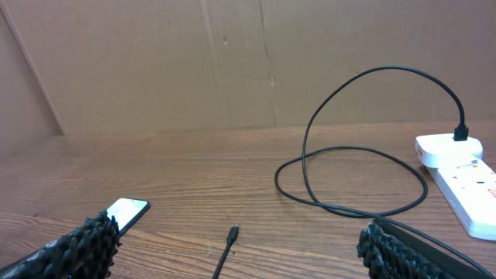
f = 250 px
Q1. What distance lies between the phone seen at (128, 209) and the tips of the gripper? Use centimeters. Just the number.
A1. 40.3

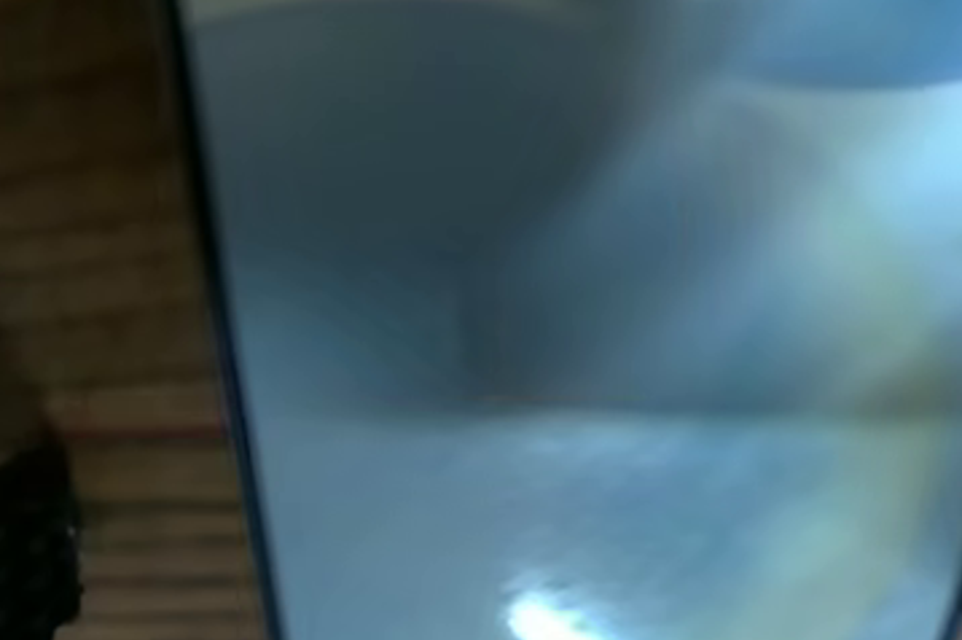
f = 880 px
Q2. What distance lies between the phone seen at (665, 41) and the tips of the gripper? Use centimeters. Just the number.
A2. 5.4

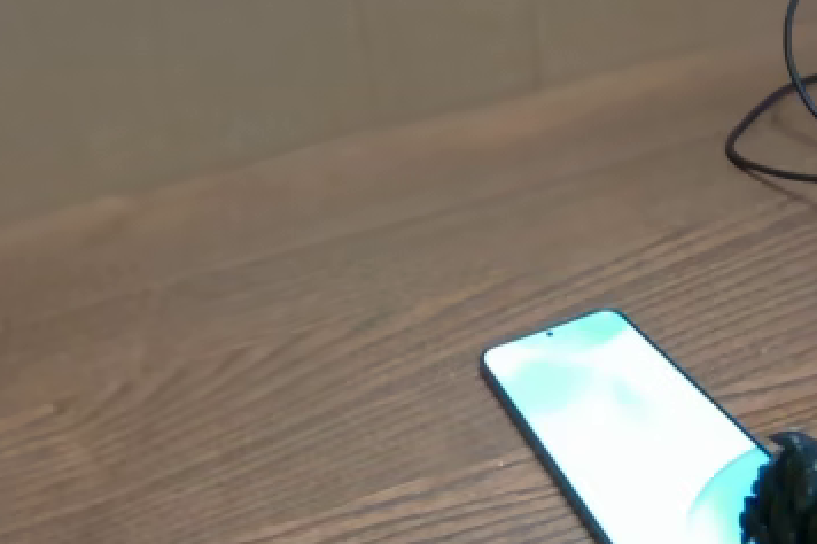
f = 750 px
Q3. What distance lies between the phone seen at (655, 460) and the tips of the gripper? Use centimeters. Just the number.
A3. 23.4

